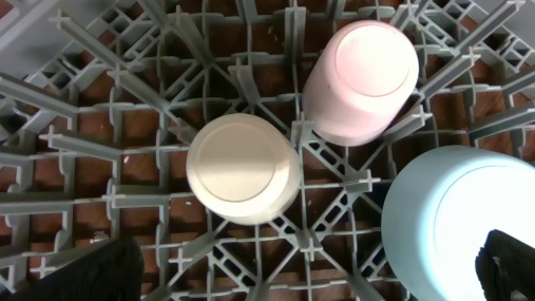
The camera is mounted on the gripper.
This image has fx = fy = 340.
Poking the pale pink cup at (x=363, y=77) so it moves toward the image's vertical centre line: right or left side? Right
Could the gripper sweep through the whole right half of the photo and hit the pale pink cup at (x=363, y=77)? Yes
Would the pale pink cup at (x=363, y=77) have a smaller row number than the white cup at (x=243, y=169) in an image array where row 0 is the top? Yes
